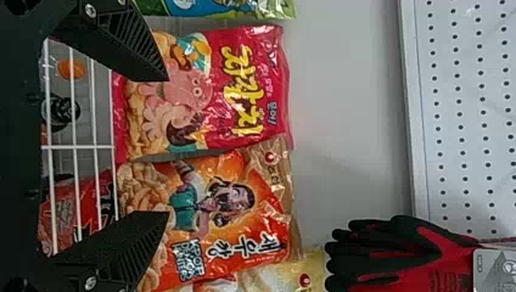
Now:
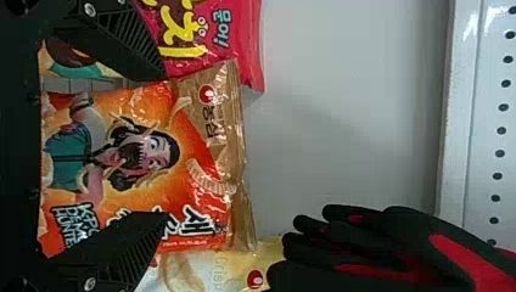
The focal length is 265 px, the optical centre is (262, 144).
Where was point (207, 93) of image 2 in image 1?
[269, 156]
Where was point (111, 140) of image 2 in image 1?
[209, 193]
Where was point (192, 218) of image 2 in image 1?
[266, 240]
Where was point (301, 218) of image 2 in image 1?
[337, 231]
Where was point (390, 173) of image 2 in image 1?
[383, 196]
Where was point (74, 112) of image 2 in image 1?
[183, 176]
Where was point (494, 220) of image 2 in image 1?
[445, 218]
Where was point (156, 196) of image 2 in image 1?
[242, 228]
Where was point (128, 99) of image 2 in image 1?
[216, 164]
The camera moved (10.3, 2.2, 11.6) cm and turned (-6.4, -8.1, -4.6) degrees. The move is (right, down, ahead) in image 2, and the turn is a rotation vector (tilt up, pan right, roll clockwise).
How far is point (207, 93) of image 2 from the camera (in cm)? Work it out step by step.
In image 1: (269, 156)
Lens distortion: small
Without the rotation = (269, 156) rotated by (6.4, 8.1, 4.6) degrees = (307, 128)
Shift in x = 307 - 207 = 100 px
Pixels from centre = 307 - 262 = 45 px
Depth = (focal length * move right - pixels from centre * move ahead) / shift = (265 * 10.3 - 45 * 11.6) / 100 = (2729.5 - 522) / 100 = 2207.5 / 100 = 22.1 cm
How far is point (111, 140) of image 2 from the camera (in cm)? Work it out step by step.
In image 1: (209, 193)
Lens distortion: small
Without the rotation = (209, 193) rotated by (6.4, 8.1, 4.6) degrees = (245, 159)
Shift in x = 245 - 111 = 134 px
Pixels from centre = 245 - 262 = -17 px
Depth = (focal length * move right - pixels from centre * move ahead) / shift = (265 * 10.3 - (-17) * 11.6) / 134 = (2729.5 - (-197.2)) / 134 = 2926.7 / 134 = 21.8 cm
